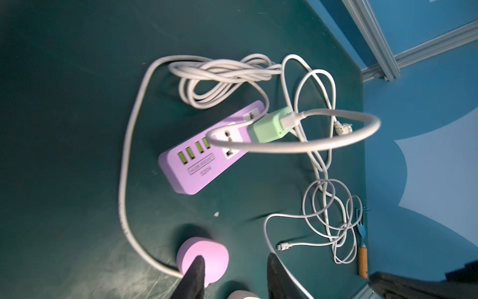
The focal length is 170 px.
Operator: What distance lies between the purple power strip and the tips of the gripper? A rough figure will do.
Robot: 10 centimetres.
